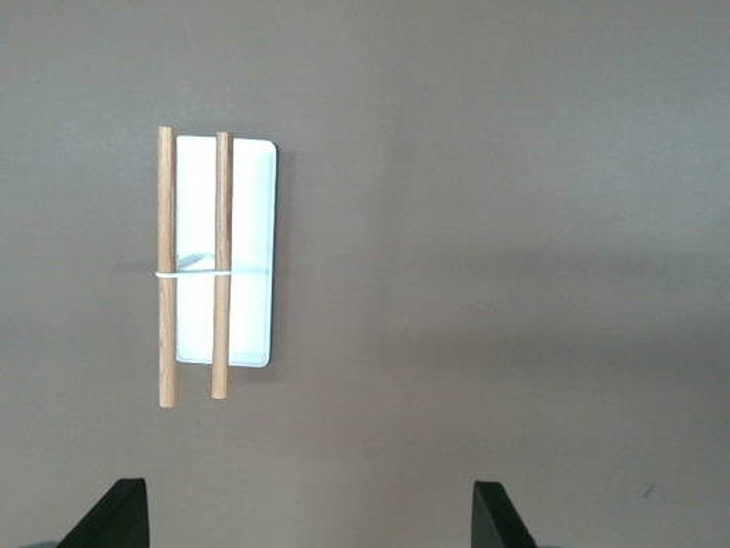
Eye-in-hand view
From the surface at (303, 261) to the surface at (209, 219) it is 10.6cm.
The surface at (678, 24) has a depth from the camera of 55.9cm.
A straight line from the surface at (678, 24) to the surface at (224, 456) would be 65.0cm long.
